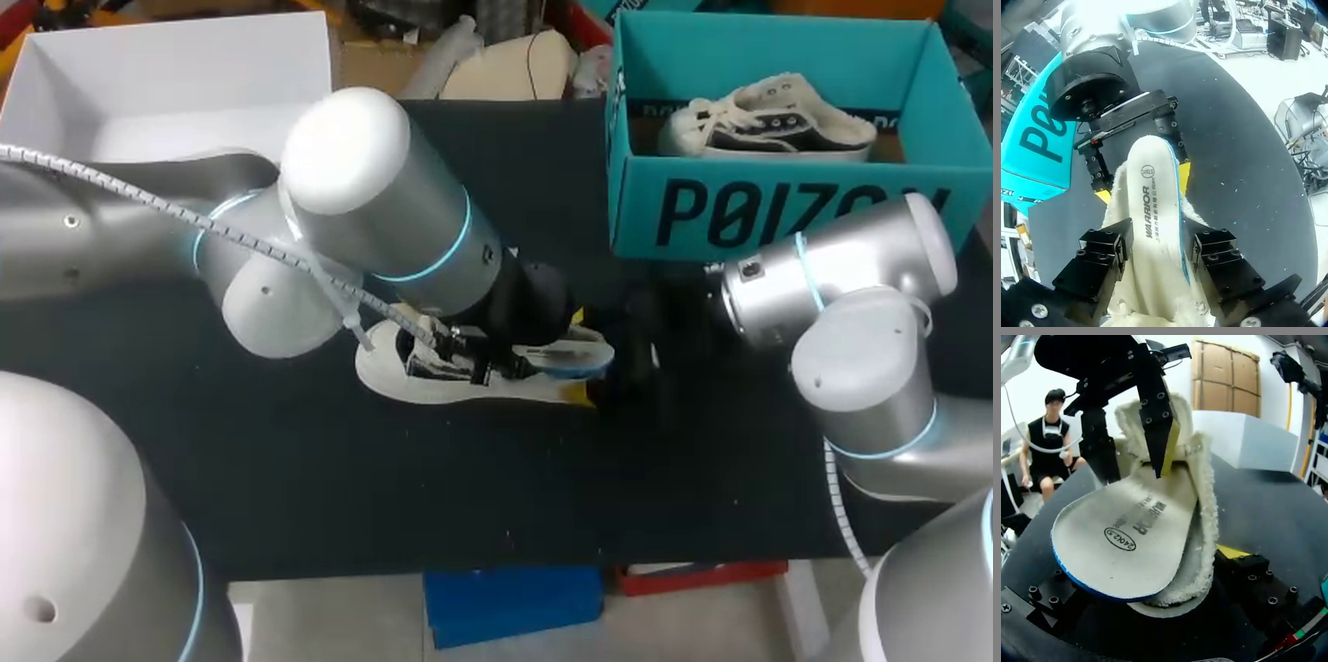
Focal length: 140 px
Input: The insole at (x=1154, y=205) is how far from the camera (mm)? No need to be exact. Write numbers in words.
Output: one hundred twelve millimetres
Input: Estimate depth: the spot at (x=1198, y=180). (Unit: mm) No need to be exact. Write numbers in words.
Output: one hundred seventy millimetres
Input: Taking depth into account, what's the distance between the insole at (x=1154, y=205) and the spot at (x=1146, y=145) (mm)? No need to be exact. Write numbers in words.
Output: fifty-one millimetres
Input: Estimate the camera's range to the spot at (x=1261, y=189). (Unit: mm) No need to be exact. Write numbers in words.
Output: one hundred forty-four millimetres
